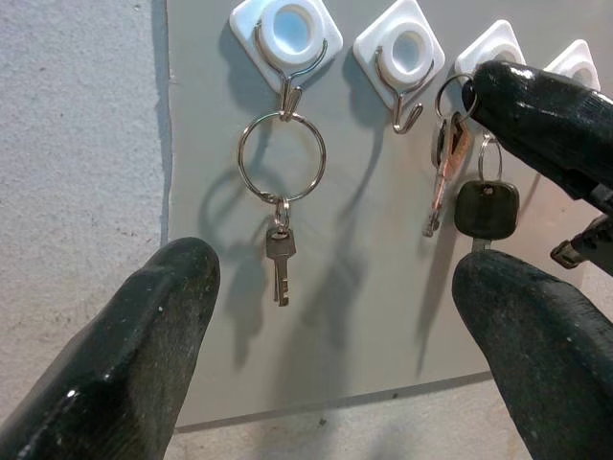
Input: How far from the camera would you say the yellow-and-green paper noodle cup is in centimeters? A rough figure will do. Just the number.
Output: No yellow-and-green paper noodle cup visible
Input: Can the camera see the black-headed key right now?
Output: Yes
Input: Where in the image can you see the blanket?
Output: Not in view
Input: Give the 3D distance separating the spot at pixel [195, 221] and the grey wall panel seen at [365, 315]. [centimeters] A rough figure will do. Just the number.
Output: 11
